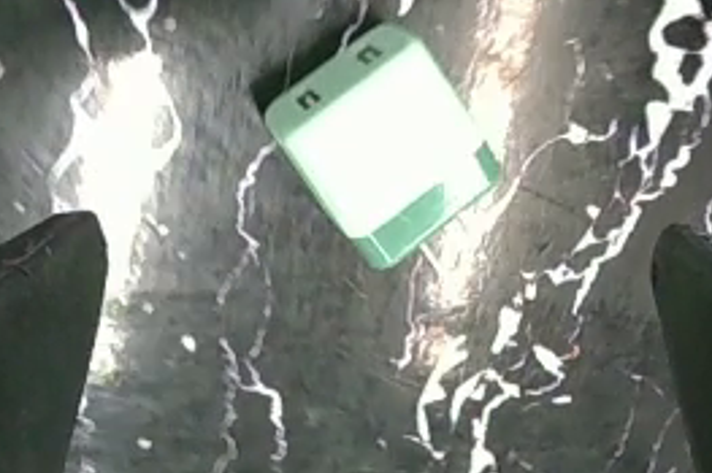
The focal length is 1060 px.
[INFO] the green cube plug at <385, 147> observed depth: 24.6 centimetres
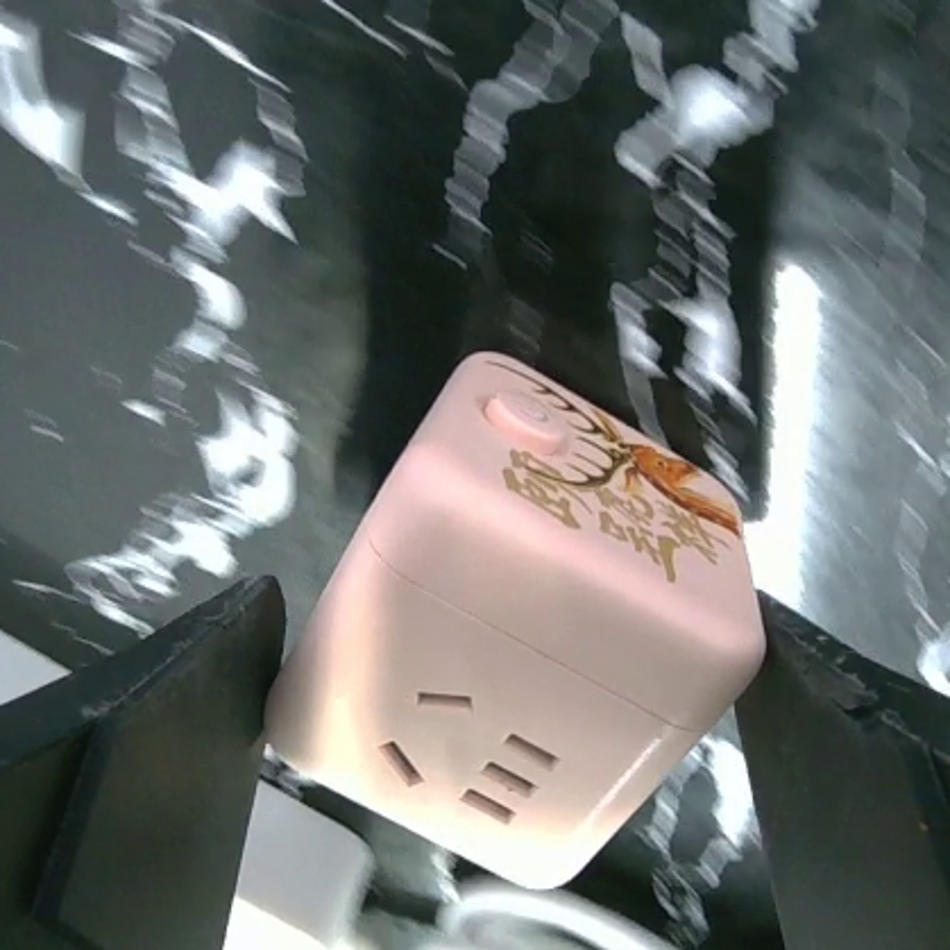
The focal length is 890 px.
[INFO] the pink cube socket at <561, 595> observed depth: 11.1 centimetres
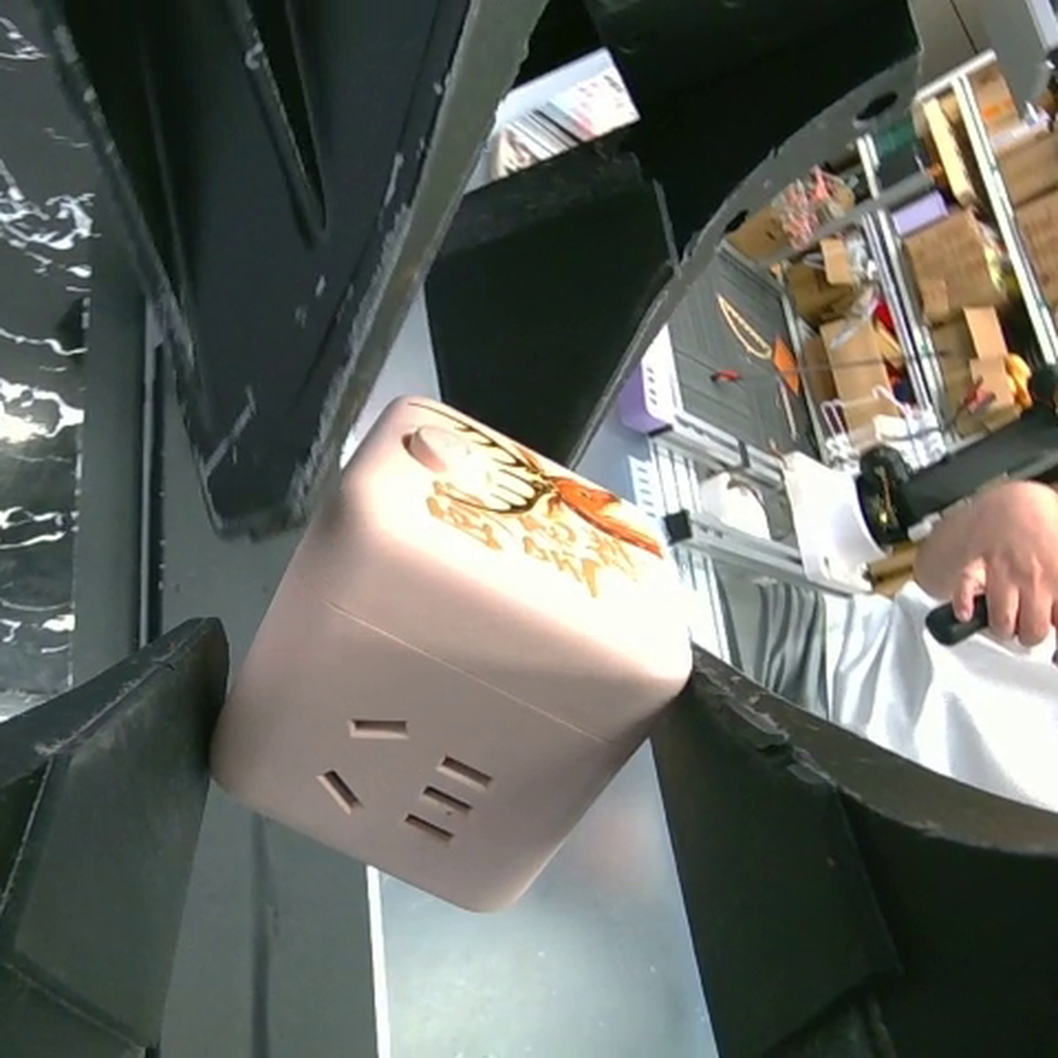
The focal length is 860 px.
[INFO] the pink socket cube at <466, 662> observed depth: 11.5 centimetres
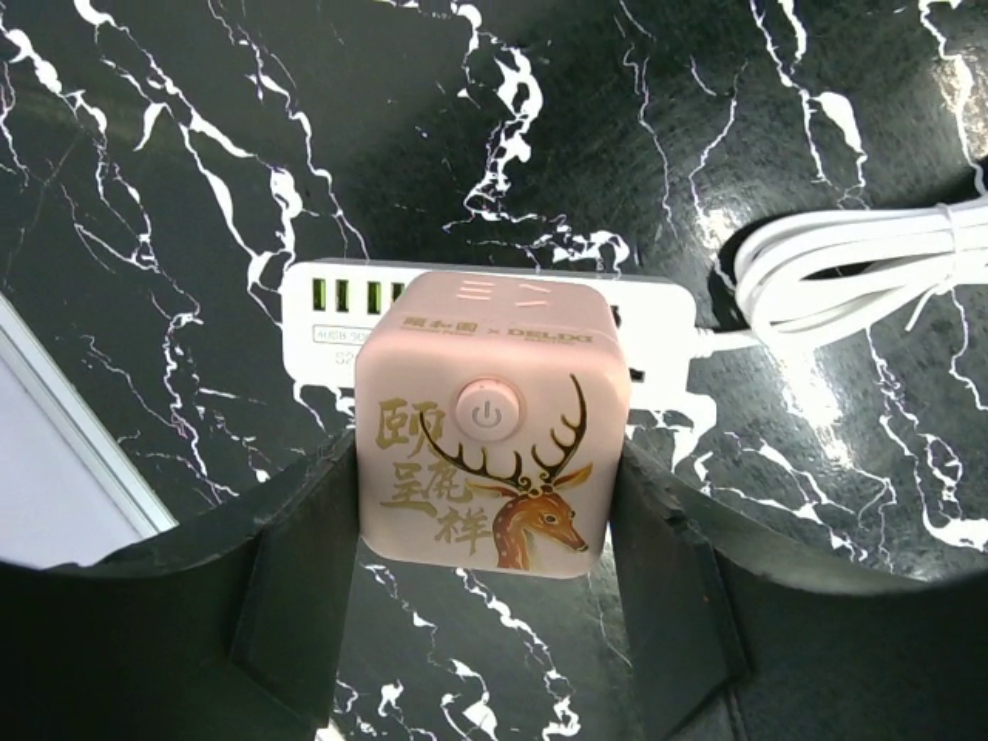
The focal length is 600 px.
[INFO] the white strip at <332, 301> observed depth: 23.2 centimetres
